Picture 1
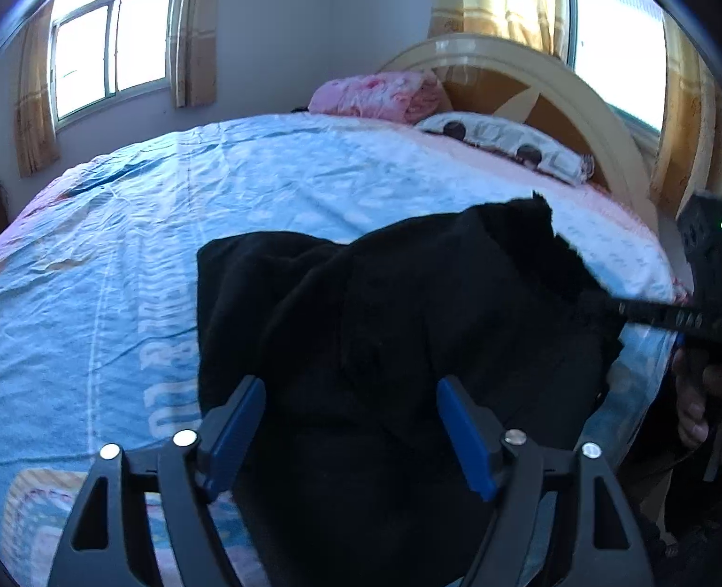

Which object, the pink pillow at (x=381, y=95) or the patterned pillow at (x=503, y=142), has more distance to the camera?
That would be the pink pillow.
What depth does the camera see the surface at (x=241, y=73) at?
The surface at (x=241, y=73) sits about 1.514m away.
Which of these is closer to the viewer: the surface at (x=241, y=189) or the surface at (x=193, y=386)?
Should be the surface at (x=193, y=386).
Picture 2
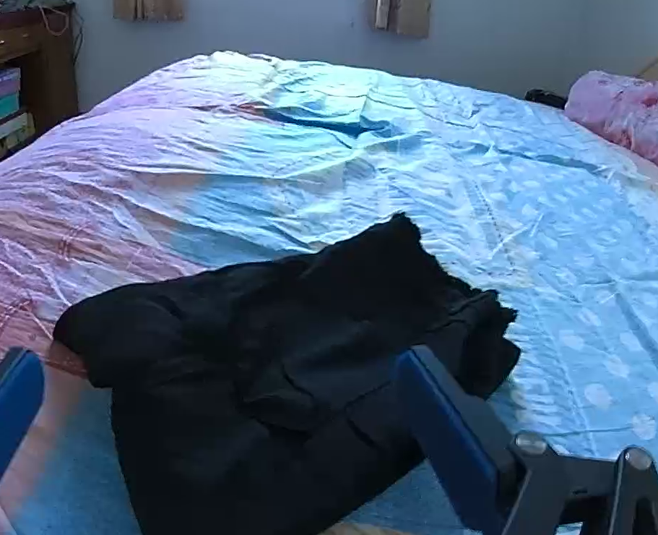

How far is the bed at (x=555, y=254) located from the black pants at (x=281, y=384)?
Approximately 0.415m.
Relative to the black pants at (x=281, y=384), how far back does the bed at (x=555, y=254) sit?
About 0.249m further away.
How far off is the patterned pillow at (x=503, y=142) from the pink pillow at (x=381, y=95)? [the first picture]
approx 0.585m
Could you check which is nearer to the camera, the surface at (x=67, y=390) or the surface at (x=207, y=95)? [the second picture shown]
Going with the surface at (x=67, y=390).
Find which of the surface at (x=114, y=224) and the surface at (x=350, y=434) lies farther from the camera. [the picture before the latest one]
The farther one is the surface at (x=114, y=224).
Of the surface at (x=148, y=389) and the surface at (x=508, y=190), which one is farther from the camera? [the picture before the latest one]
The surface at (x=508, y=190), I'd say.
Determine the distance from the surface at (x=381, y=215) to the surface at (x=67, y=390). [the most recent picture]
I get 0.389m.
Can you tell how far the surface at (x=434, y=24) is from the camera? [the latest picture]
I'd say 1.989m.
